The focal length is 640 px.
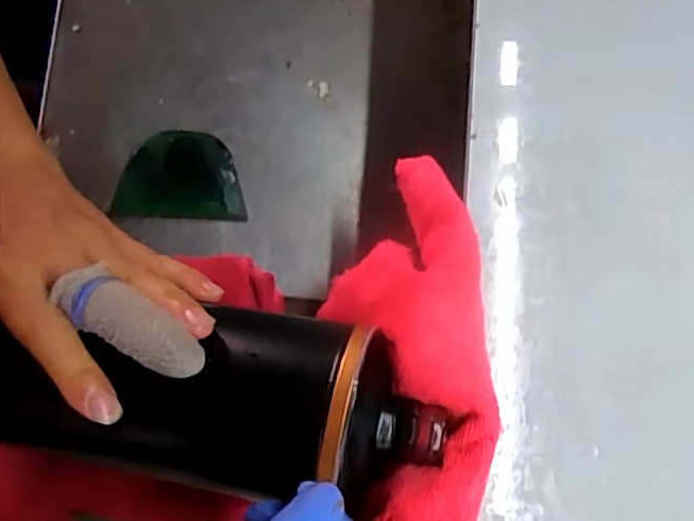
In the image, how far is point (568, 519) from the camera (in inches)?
10.91

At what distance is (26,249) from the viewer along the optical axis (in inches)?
10.65

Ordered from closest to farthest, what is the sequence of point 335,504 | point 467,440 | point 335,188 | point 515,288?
point 335,504
point 467,440
point 515,288
point 335,188

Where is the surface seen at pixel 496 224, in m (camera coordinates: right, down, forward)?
(0.069, -0.016, 0.298)

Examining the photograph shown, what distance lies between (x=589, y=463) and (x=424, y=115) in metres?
0.24

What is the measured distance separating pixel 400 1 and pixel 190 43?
14.9cm

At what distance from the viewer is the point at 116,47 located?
1.371 feet

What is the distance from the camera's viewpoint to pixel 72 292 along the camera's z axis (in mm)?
253

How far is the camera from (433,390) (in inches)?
10.25

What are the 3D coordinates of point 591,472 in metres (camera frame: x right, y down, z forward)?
(0.106, 0.092, 0.282)

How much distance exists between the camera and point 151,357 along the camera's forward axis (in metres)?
0.24

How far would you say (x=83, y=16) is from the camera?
1.370 feet

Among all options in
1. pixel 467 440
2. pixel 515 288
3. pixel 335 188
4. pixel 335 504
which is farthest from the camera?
pixel 335 188

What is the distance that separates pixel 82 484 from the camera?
33.2 centimetres

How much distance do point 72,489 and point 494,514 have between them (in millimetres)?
214

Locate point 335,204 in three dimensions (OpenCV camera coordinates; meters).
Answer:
(-0.008, -0.036, 0.417)

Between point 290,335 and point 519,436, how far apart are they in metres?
0.11

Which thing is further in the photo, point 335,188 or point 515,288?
point 335,188

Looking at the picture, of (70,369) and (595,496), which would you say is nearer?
(70,369)

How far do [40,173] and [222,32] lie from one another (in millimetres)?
171

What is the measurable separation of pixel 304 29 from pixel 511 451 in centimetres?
30.2

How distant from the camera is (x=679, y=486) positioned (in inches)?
11.12

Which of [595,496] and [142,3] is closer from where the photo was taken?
[595,496]
